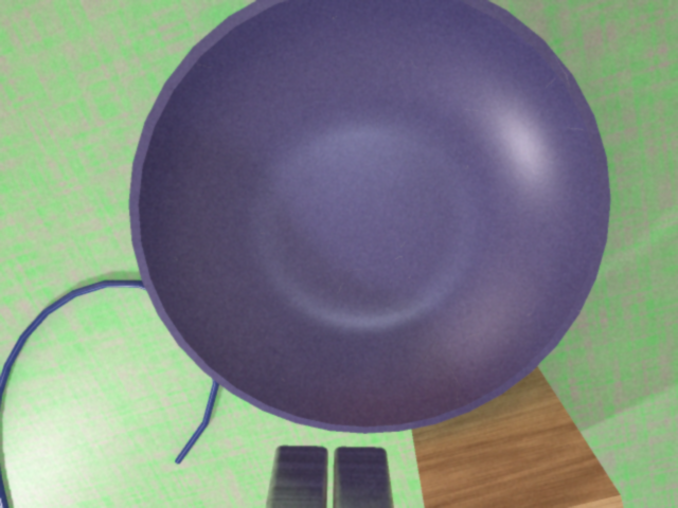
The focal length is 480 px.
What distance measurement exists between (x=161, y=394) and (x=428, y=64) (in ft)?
0.551

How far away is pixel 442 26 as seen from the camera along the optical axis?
0.134 m

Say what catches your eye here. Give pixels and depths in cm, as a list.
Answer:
- block [512, 456]: 15.8 cm
- bowl [369, 207]: 17.0 cm

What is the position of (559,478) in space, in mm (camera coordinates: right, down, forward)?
(67, 68, 145)

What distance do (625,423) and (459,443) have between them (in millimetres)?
86

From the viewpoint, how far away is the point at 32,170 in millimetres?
173

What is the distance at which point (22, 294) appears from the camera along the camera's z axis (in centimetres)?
19.0

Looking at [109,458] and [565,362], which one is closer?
[565,362]

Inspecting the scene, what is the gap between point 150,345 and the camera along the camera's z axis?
197 millimetres

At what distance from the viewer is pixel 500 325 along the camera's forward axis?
0.558ft

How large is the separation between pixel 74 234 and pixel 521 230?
16.4 centimetres

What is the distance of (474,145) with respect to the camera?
0.523 ft

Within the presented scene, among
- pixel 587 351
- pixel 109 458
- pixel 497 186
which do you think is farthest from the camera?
pixel 109 458

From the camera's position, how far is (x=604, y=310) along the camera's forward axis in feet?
0.609

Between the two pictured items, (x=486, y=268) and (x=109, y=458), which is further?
(x=109, y=458)

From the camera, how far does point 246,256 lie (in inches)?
6.89

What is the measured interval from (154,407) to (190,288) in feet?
0.248

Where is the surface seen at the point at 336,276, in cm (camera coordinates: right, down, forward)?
(-0.1, 0.9, 17.9)
